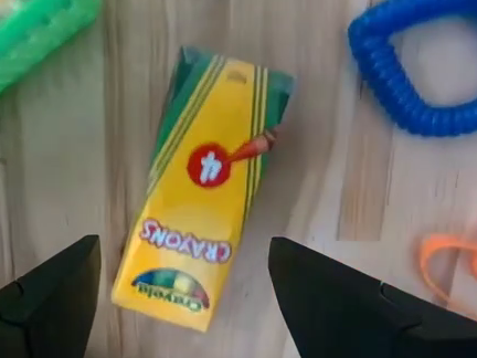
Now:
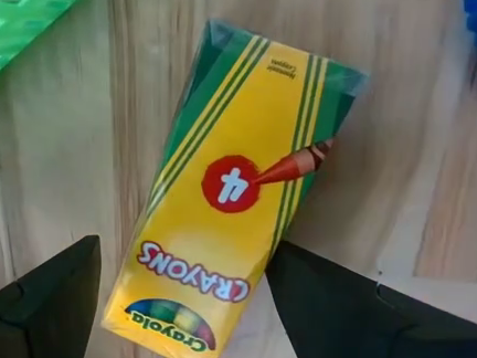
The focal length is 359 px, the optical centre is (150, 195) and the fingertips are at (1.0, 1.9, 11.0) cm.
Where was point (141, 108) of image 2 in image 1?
[128, 112]
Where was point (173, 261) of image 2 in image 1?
[169, 233]
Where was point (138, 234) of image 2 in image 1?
[139, 214]
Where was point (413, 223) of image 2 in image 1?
[333, 198]
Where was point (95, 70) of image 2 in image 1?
[91, 82]
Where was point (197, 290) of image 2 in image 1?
[190, 256]
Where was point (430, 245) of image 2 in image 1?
[345, 216]
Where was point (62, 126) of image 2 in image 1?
[62, 126]
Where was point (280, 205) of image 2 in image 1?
[246, 179]
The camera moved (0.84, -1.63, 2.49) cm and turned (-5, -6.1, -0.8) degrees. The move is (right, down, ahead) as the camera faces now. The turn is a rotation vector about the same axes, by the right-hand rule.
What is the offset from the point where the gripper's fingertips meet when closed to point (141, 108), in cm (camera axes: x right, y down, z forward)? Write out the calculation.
Match in image 1: (128, 112)
Lens distortion: small
Corrected for the turn = (128, 112) rotated by (5, 6.1, 0.8) degrees = (168, 78)
Disparity in y = 78 − 108 = -30 px
Pixels from centre = 78 − 195 = -117 px
Depth = (focal length × move down − pixels from centre × move ahead) ÷ disparity = (359 × (-1.63) − (-117) × 2.49) ÷ (-30) = (-585.17 − (-291.33)) ÷ (-30) = -293.84 ÷ (-30) = 9.8 cm
Right of the camera = (x − centre x) × depth ÷ focal length = (141 − 150) × 9.8 ÷ 359 = -0.2 cm
Down from the camera = (y − centre y) × depth ÷ focal length = (108 − 195) × 9.8 ÷ 359 = -2.4 cm
Offset = (right, down, depth) − fingertips = (-0.2, -2.4, 9.8) − (1.0, 1.9, 11.0) = (-1.2, -4.3, -1.2) cm
Between the fingers? no
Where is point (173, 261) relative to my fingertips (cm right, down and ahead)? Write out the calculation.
Match in image 1: (169, 233)
Lens distortion: small
Corrected for the turn = (169, 233) rotated by (5, 6.1, 0.8) degrees = (207, 202)
Disparity in y = 202 − 261 = -59 px
Pixels from centre = 202 − 195 = 7 px
Depth = (focal length × move down − pixels from centre × move ahead) ÷ disparity = (359 × (-1.63) − 7 × 2.49) ÷ (-59) = (-585.17 − 17.43) ÷ (-59) = -602.6 ÷ (-59) = 10.2 cm
Right of the camera = (x − centre x) × depth ÷ focal length = (173 − 150) × 10.2 ÷ 359 = 0.7 cm
Down from the camera = (y − centre y) × depth ÷ focal length = (261 − 195) × 10.2 ÷ 359 = 1.9 cm
Offset = (right, down, depth) − fingertips = (0.7, 1.9, 10.2) − (1.0, 1.9, 11.0) = (-0.3, 0.0, -0.8) cm
Between the fingers? yes
